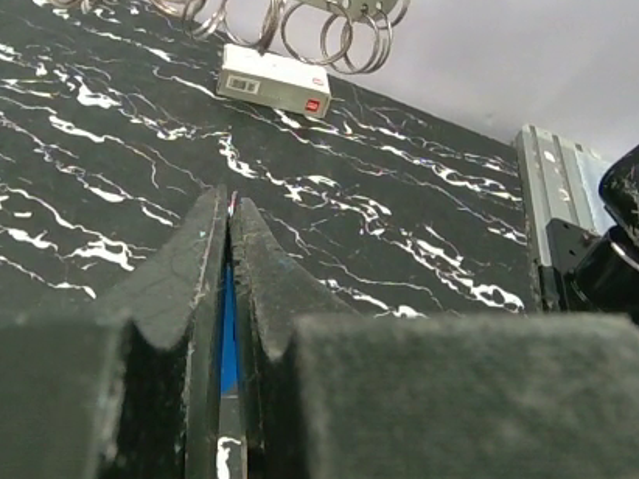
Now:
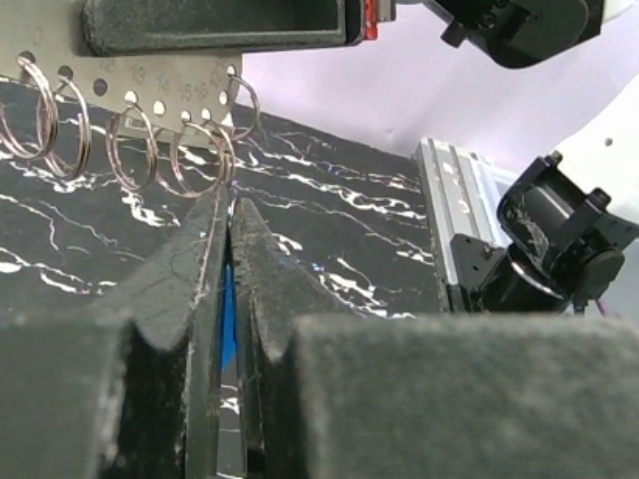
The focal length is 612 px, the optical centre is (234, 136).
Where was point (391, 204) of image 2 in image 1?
[485, 183]
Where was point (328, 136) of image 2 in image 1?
[425, 114]
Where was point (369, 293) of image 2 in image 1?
[456, 262]
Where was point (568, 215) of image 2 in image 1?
out of view
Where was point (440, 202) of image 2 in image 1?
[538, 189]
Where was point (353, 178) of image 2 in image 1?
[448, 155]
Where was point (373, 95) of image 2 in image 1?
[475, 77]
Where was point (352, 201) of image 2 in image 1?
[445, 176]
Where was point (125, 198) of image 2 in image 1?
[222, 150]
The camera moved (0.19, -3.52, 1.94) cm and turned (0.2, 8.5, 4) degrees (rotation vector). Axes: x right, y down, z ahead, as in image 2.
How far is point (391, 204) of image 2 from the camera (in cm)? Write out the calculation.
In image 1: (485, 183)
Lens distortion: small
With the camera's turn undone = (485, 183) rotated by (-0.2, -8.5, -4) degrees = (387, 169)
Parallax in y = 169 - 204 = -35 px
Pixels from centre = 169 - 136 = 33 px
Depth = (focal length × move down - pixels from centre × move ahead) / parallax = (612 × (-3.52) - 33 × 1.94) / (-35) = (-2154.24 - 64.02) / (-35) = -2218.26 / (-35) = 63.4 cm
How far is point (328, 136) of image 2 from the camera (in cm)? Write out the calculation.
In image 1: (425, 114)
Lens distortion: small
With the camera's turn undone = (425, 114) rotated by (-0.2, -8.5, -4) degrees = (327, 107)
Parallax in y = 107 - 136 = -29 px
Pixels from centre = 107 - 136 = -29 px
Depth = (focal length × move down - pixels from centre × move ahead) / parallax = (612 × (-3.52) - (-29) × 1.94) / (-29) = (-2154.24 - (-56.26)) / (-29) = -2097.98 / (-29) = 72.3 cm
